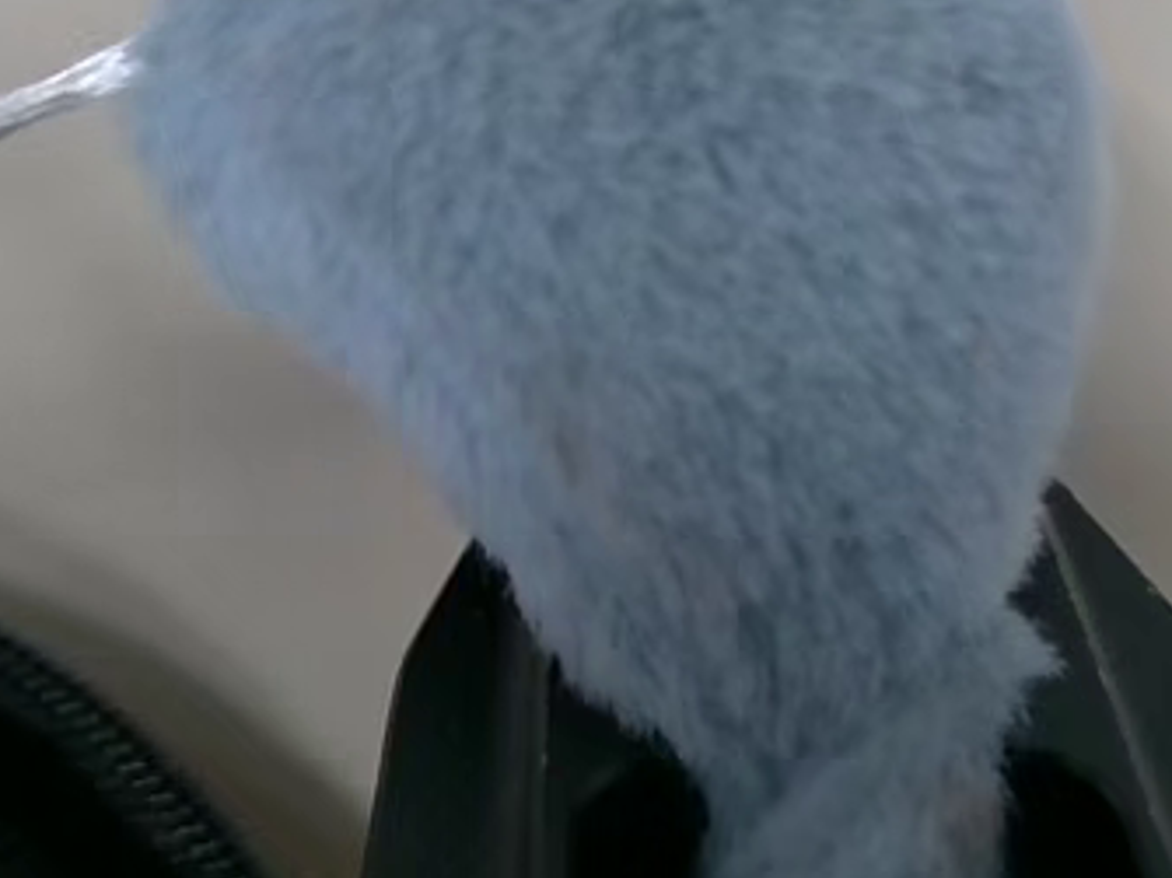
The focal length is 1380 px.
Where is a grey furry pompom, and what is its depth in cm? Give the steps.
Position in the image: (631, 183)
Edges: (479, 548), (1100, 204)
Size in pixels = √((1100 − 479)² + (548 − 204)²) = 710 px
Physical size ≈ 3.6 cm
Depth = focal length × physical size / size in pixels = 1380 × 3.6 / 710 = 7.0 cm
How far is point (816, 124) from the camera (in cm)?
6.5
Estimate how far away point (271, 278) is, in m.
0.069
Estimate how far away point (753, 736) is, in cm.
6.1
